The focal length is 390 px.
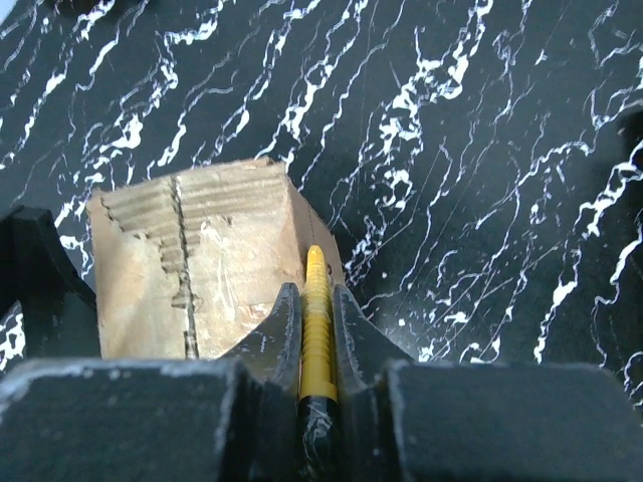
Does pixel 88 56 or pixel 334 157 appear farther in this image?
pixel 88 56

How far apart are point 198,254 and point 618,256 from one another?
39.0cm

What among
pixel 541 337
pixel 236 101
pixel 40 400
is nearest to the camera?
pixel 40 400

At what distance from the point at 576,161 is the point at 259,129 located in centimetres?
32.8

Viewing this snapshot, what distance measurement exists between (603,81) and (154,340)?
0.475 m

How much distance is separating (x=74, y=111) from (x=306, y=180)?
291 mm

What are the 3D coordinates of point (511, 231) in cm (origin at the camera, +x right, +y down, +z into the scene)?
(18.4, -1.4, 38.6)

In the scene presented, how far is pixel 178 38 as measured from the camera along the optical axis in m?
0.457

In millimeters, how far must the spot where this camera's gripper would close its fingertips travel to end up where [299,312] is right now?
35

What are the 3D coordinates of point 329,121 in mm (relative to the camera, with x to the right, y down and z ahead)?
(4, -134, 423)

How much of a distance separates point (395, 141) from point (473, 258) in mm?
145

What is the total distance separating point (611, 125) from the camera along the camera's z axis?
1.287 feet

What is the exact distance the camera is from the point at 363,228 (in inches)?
15.82

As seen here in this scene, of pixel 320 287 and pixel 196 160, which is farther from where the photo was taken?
pixel 196 160

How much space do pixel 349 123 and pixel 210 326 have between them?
0.305 metres

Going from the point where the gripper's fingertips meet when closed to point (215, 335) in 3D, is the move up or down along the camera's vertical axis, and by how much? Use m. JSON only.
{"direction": "down", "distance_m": 0.021}

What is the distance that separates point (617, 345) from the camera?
361mm

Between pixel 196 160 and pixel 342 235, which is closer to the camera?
pixel 342 235

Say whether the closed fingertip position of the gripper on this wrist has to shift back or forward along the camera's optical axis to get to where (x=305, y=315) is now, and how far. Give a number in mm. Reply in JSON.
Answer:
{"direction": "back", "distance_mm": 22}

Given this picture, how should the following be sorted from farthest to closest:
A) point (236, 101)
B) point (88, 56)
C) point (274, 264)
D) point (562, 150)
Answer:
point (88, 56), point (236, 101), point (562, 150), point (274, 264)

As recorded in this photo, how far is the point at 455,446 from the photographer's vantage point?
3.0 centimetres

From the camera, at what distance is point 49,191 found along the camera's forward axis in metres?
0.444

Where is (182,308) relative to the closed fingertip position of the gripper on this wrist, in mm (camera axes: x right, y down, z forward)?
(-64, 10, 31)

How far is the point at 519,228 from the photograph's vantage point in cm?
38.6

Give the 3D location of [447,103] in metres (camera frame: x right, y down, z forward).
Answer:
(0.129, -0.149, 0.412)

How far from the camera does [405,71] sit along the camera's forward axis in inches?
16.63

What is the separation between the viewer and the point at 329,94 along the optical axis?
0.427 m
